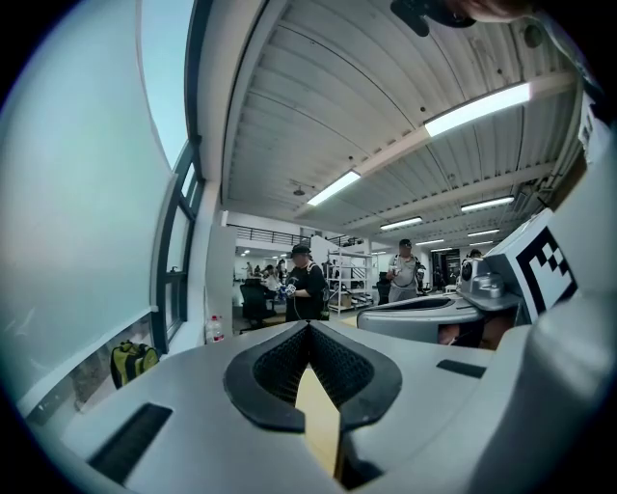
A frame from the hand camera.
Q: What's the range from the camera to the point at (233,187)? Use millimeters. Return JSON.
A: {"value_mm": 2779}
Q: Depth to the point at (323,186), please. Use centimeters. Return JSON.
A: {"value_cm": 275.9}
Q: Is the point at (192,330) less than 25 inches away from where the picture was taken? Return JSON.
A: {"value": false}
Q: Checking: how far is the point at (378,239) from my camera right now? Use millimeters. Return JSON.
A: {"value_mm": 4991}
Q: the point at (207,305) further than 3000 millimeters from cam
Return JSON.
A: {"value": false}
